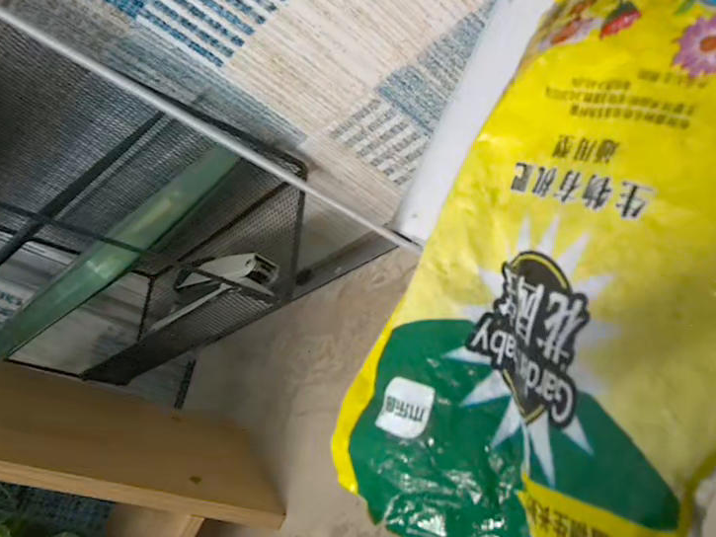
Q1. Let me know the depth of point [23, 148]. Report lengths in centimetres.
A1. Approx. 66.6 centimetres

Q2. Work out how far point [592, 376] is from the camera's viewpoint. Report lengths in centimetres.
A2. Approx. 11.7 centimetres

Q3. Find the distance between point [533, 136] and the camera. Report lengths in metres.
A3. Approx. 0.154 metres

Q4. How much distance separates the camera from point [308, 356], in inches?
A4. Approx. 26.2 inches

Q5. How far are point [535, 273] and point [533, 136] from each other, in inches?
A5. Approx. 1.3 inches

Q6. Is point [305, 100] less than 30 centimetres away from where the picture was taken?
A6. No

